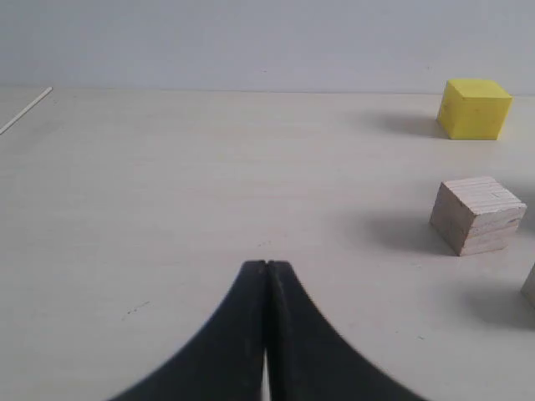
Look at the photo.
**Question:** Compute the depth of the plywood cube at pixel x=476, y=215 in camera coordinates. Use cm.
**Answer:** About 34.0 centimetres.

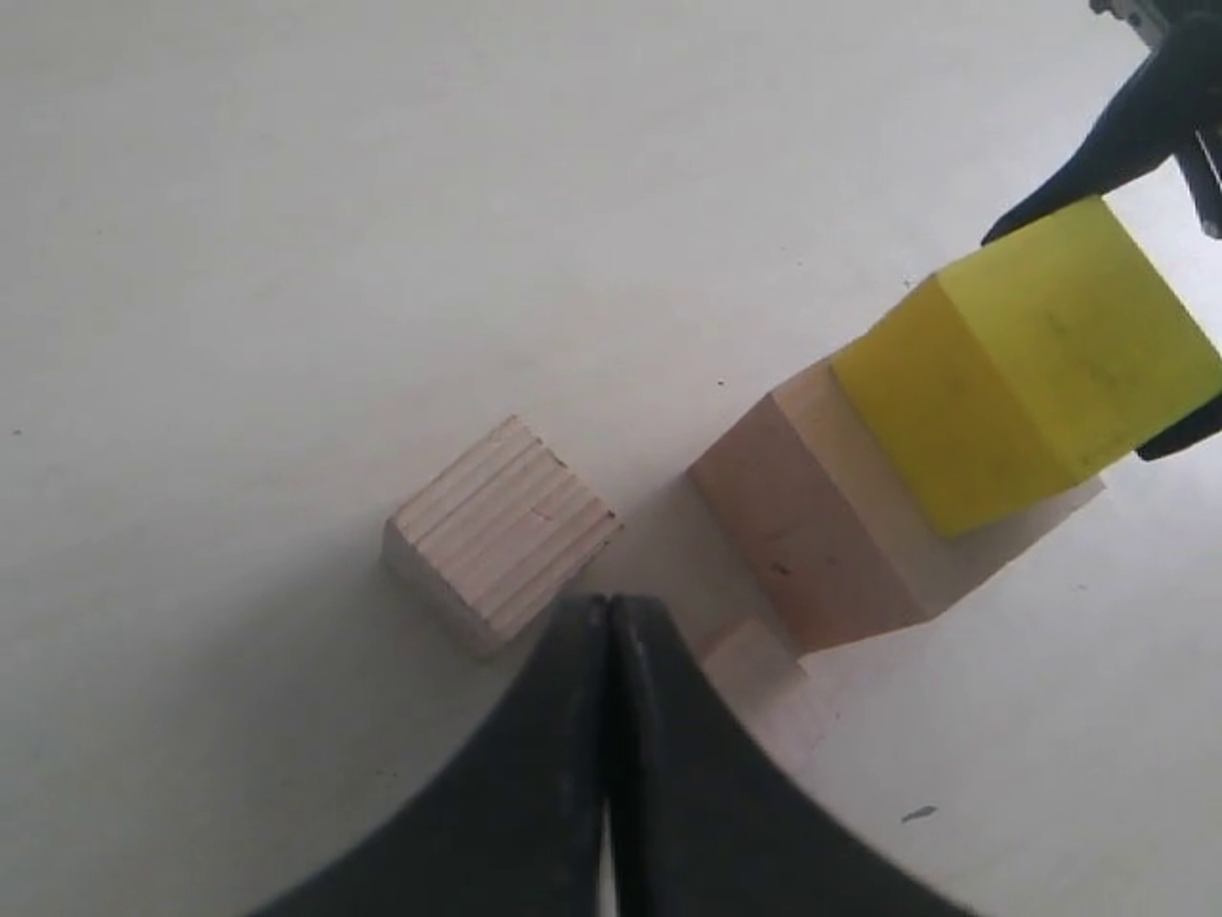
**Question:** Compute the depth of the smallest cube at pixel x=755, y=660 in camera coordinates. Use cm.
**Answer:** About 28.6 centimetres.

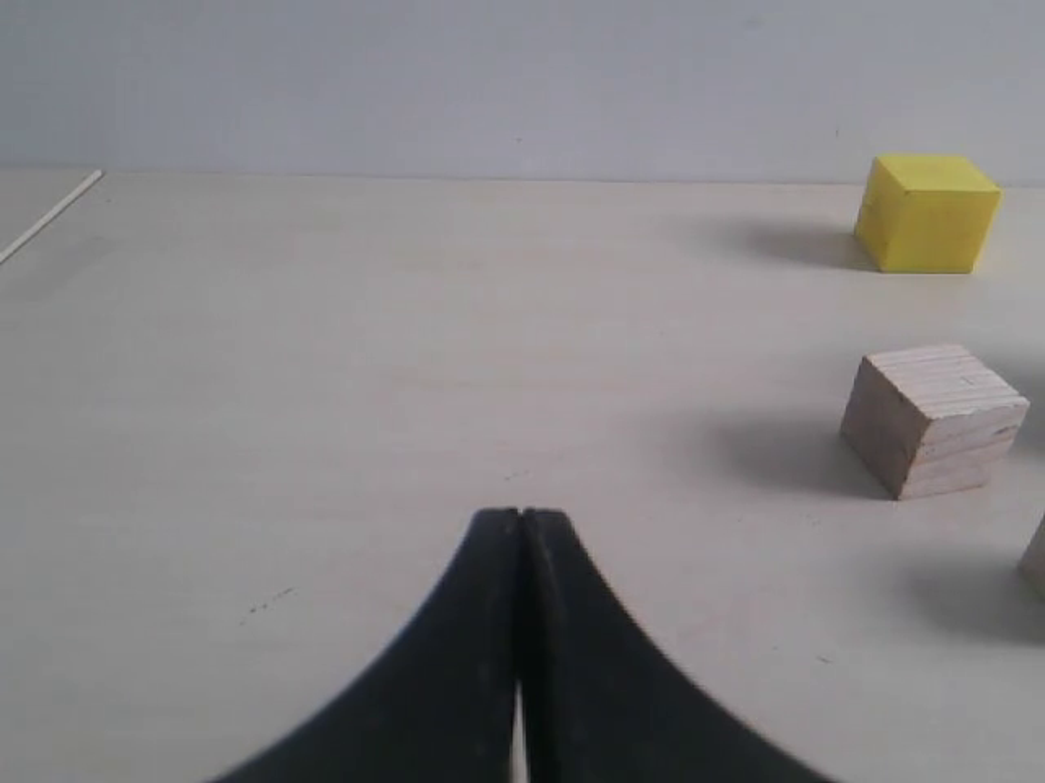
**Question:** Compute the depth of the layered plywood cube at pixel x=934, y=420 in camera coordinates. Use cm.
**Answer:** About 34.0 centimetres.

